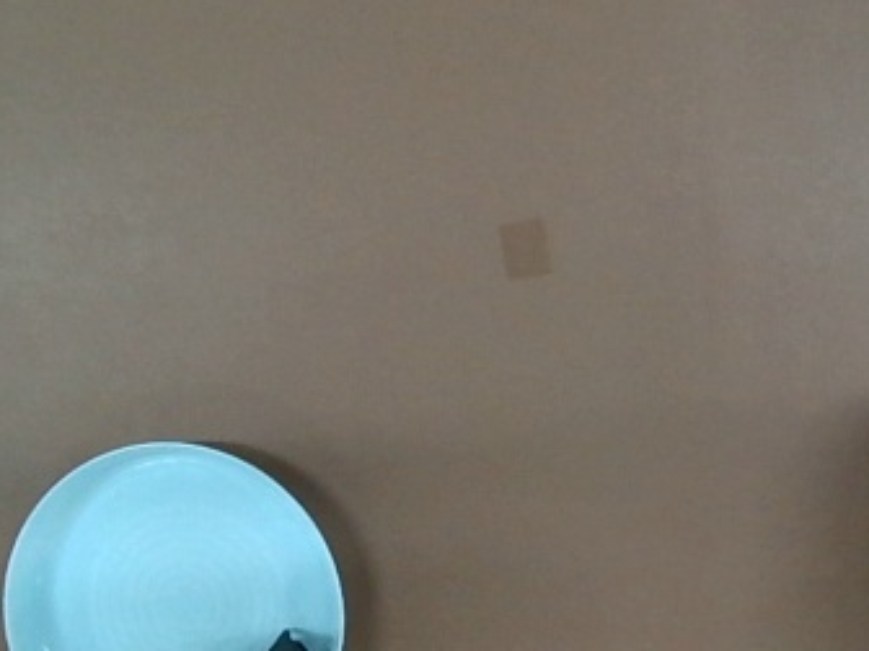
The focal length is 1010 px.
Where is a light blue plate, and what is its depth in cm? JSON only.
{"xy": [166, 556], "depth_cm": 54.1}
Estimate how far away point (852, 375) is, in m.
0.517
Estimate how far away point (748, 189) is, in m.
0.514
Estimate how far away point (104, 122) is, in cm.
53.1
